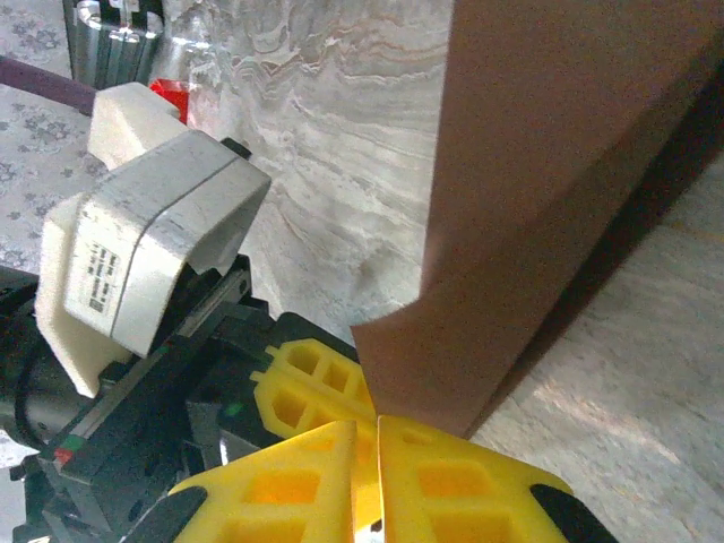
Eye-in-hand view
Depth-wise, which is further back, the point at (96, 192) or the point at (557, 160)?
the point at (557, 160)
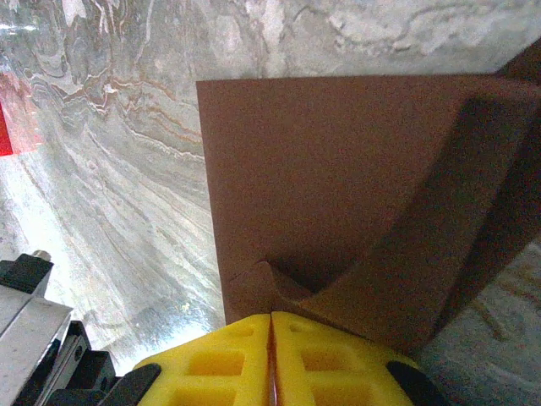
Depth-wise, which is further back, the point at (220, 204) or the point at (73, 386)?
the point at (73, 386)
